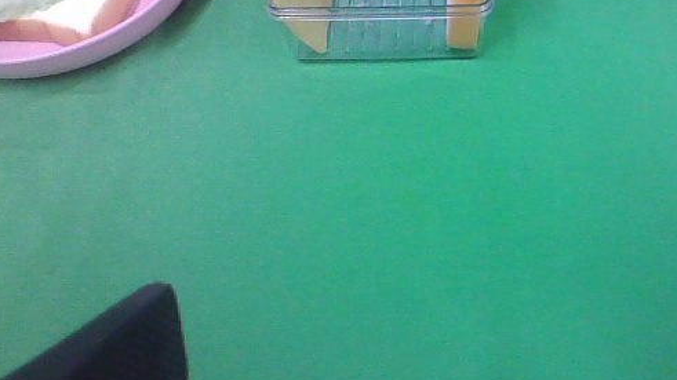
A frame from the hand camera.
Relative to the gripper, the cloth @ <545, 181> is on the right.
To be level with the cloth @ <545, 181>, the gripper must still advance 9.4 in.
